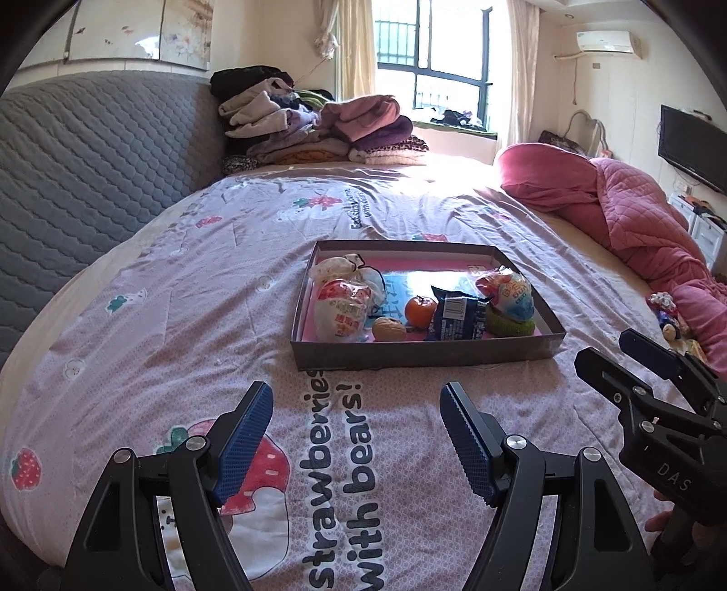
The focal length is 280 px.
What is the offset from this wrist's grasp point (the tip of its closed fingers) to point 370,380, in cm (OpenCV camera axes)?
(1.0, 2.9, 12.4)

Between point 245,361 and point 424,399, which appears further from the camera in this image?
point 245,361

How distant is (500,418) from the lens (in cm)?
20.9

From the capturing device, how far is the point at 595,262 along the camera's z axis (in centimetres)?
50.0

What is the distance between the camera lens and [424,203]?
64.8 centimetres

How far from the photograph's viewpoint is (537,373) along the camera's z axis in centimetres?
25.6

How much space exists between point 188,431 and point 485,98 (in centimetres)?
405.7

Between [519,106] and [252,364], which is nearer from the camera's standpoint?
[252,364]

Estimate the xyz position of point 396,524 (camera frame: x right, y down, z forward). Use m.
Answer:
(0.026, 0.147, 0.152)

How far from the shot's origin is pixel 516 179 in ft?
2.533

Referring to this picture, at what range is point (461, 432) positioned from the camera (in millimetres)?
89

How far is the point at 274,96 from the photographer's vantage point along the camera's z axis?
1.014 meters

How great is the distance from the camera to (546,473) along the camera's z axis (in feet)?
0.193

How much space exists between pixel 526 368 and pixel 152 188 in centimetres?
103.4

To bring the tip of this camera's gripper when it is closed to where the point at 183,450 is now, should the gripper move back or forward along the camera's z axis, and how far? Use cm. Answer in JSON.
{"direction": "back", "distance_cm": 6.5}

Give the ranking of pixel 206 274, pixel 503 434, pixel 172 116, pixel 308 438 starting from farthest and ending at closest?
pixel 172 116
pixel 206 274
pixel 308 438
pixel 503 434

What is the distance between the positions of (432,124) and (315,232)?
2.720 m

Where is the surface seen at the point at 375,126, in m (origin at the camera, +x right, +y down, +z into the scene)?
(0.073, -0.812, 1.037)

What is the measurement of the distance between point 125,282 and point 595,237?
117.4cm

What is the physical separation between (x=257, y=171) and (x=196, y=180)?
27.0 cm

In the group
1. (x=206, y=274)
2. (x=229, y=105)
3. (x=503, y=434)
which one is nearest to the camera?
(x=503, y=434)

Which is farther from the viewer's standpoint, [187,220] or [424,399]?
[187,220]

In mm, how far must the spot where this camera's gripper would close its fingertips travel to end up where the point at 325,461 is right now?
97

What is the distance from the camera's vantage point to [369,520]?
0.154m

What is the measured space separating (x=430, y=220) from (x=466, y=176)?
54.2cm

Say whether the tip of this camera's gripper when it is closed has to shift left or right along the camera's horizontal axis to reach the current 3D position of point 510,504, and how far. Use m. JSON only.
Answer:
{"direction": "right", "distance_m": 0.037}

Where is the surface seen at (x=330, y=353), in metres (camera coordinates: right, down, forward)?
(-0.027, 0.038, 0.255)
